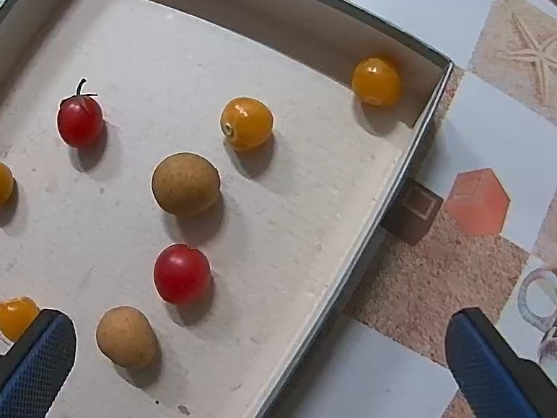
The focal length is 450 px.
To tow the red tomato seen at 180,269 toward the nearer side edge of the picture, do you pull it left?
1: no
2: yes
2: yes
Someone facing the camera is told to glance toward the red tomato seen at 180,269. With 12 o'clock straight ahead, should they glance nearer 9 o'clock or 3 o'clock?
1: 3 o'clock
2: 9 o'clock
1: 3 o'clock
Which of the brown fruit seen at 187,185 or the red tomato seen at 180,269 leaves more empty space between itself and the bottom of the image?
1: the brown fruit
2: the red tomato
1: the brown fruit
